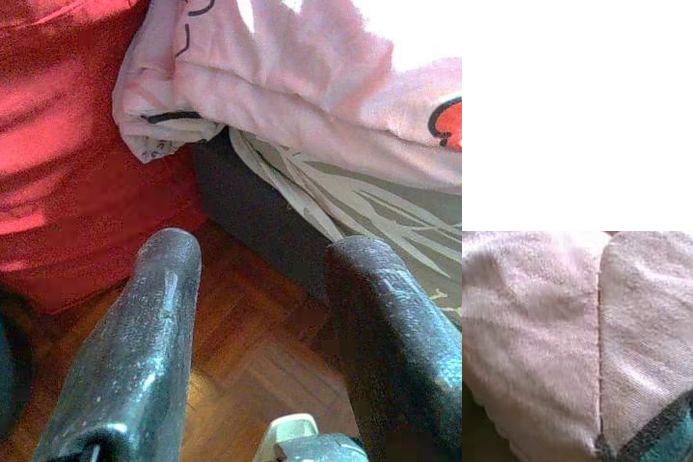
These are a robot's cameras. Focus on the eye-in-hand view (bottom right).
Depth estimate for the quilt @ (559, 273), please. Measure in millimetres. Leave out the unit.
96
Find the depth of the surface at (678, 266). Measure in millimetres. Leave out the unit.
98
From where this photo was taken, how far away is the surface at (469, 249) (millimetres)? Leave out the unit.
98
